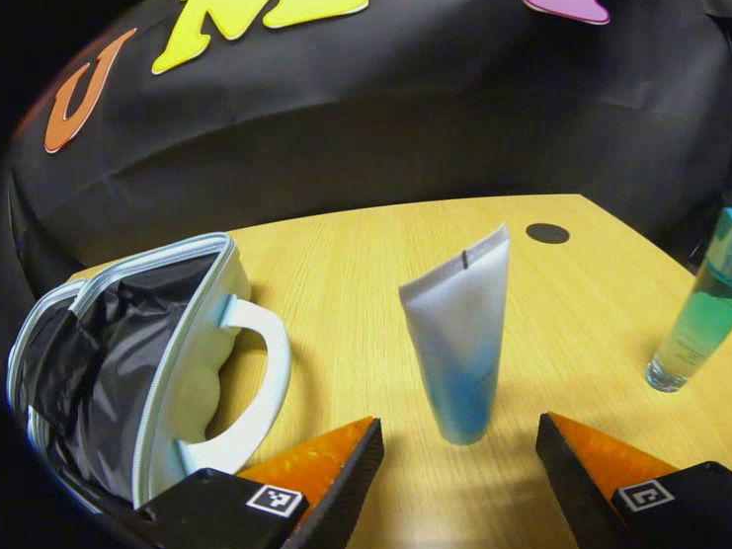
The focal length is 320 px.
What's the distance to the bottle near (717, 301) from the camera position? Approx. 7.7 cm.
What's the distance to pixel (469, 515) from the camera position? Approx. 10.6 cm.
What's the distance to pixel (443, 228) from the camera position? Approx. 34.6 cm.
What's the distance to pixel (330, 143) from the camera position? Approx. 38.2 cm.
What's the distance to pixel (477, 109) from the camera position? Approx. 33.6 cm.
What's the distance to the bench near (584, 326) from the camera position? Approx. 18.7 cm.
